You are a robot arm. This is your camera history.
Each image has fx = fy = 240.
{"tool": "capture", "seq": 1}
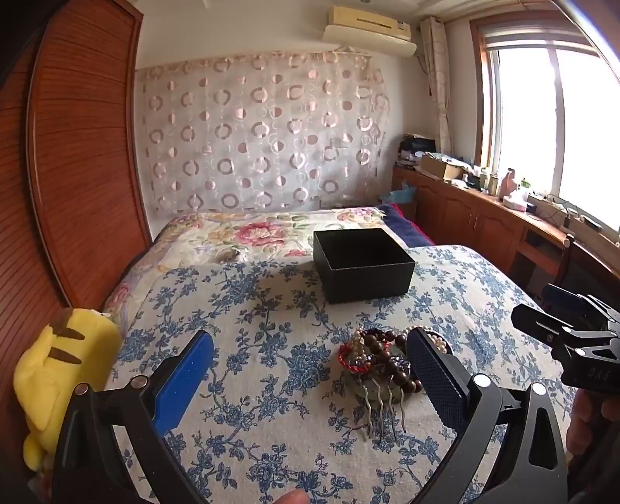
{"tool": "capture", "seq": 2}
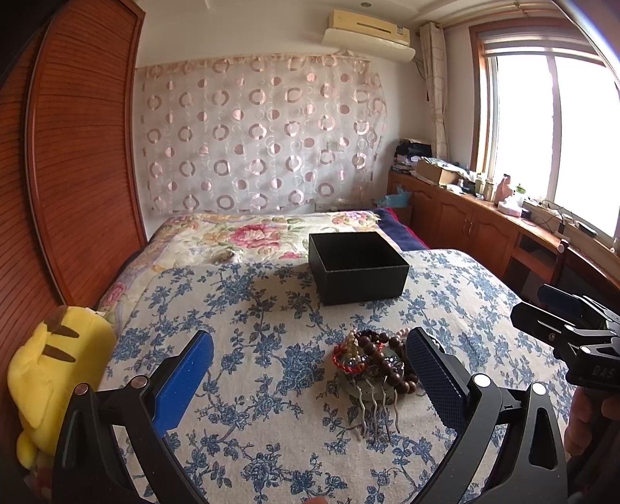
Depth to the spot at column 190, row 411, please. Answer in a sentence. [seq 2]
The estimated depth of the spot at column 190, row 411 from the camera is 0.178 m.
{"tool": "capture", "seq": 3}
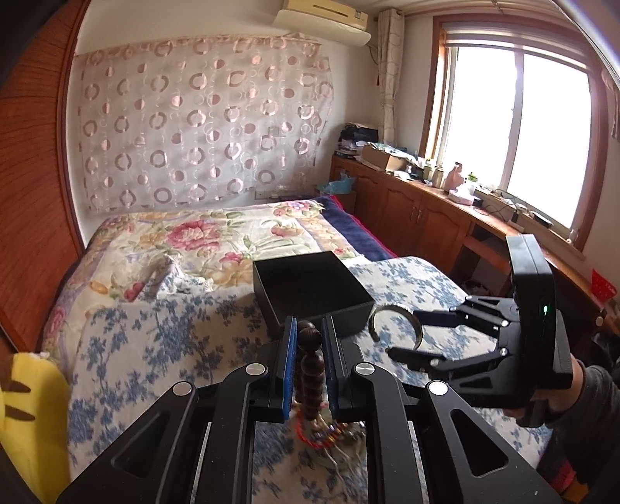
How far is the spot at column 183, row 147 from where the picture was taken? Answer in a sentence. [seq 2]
Measured from the camera, the spot at column 183, row 147 is 1.691 m away.
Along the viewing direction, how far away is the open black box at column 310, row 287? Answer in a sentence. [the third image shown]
From the lens, the open black box at column 310, row 287 is about 0.374 m away.
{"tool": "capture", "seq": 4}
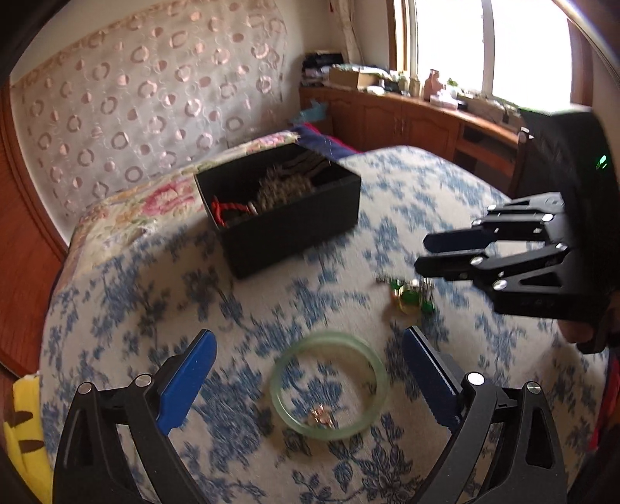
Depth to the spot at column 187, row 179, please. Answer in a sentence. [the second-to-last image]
The spot at column 187, row 179 lies at roughly 1.713 m from the camera.
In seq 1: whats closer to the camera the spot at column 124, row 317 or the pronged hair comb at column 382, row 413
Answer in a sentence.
Of the spot at column 124, row 317 and the pronged hair comb at column 382, row 413, the shallower in depth is the pronged hair comb at column 382, row 413.
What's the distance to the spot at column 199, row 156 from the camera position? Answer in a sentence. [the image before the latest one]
Along the camera's viewing axis, the spot at column 199, row 156 is 1.659 m out.
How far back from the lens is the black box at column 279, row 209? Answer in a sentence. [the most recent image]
The black box at column 279, row 209 appears at a camera distance of 0.168 m.
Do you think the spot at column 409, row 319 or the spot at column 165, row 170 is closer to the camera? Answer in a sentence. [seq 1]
Out of the spot at column 409, row 319 and the spot at column 165, row 170, closest to the camera is the spot at column 409, row 319.
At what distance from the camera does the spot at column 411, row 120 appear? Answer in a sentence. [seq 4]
The range from the camera to the spot at column 411, row 120 is 1.122 m.
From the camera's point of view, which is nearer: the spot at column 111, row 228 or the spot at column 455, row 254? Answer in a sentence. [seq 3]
Out of the spot at column 111, row 228 and the spot at column 455, row 254, closest to the camera is the spot at column 111, row 228.
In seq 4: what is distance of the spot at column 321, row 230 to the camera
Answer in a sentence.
Seen from the camera, the spot at column 321, row 230 lies at a depth of 0.206 m.
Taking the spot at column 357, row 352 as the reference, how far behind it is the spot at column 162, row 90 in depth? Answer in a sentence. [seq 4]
The offset in depth of the spot at column 162, row 90 relative to the spot at column 357, row 352 is 1.017 m.
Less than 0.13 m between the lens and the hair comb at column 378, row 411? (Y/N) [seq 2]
N
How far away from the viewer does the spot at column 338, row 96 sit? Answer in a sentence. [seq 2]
The spot at column 338, row 96 lies at roughly 1.738 m from the camera.
